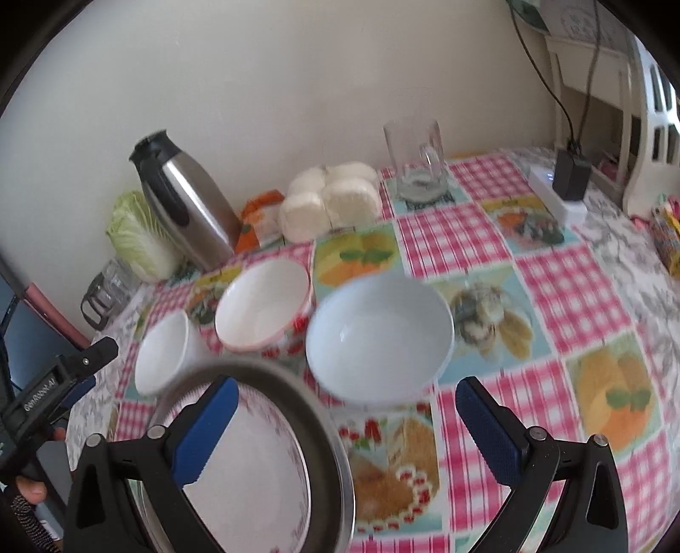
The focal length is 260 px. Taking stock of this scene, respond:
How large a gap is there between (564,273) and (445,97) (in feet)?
1.297

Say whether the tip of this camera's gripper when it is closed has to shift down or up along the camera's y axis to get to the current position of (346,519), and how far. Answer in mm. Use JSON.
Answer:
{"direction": "down", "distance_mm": 90}

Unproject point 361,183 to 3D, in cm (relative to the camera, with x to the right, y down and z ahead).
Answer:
(2.3, -15.2, 31.9)

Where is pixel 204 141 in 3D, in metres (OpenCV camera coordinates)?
(-0.293, -0.330, 0.414)

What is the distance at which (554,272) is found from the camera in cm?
22.1

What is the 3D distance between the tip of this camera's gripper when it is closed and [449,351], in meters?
0.079

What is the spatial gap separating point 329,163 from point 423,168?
240 millimetres

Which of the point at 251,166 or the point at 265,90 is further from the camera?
the point at 251,166

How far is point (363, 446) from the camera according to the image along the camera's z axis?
192 millimetres

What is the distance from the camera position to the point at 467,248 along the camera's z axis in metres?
0.278

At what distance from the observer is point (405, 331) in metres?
0.216

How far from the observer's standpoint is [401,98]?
378 millimetres

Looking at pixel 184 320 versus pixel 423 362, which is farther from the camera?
pixel 184 320

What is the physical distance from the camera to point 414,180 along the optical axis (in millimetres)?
347

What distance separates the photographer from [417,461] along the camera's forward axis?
0.171 metres

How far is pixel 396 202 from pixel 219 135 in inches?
15.06

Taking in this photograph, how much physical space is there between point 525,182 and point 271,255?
17.03 inches

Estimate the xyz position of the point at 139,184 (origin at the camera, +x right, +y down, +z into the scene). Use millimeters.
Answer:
(-511, -287, 453)

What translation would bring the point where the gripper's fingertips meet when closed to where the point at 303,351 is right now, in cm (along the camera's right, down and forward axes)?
(-4.5, 1.8, 14.0)

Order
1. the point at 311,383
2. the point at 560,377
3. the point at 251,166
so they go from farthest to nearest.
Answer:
1. the point at 251,166
2. the point at 311,383
3. the point at 560,377

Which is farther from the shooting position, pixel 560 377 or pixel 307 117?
pixel 307 117

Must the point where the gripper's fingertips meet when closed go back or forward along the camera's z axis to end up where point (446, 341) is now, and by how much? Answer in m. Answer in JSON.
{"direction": "forward", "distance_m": 0.046}

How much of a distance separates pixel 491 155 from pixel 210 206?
1.680 ft

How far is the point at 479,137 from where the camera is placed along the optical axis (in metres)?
0.419

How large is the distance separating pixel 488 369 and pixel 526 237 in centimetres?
18.0

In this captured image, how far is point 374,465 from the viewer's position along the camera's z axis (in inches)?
7.08

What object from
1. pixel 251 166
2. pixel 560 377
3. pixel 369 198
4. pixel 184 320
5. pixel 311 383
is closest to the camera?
pixel 560 377
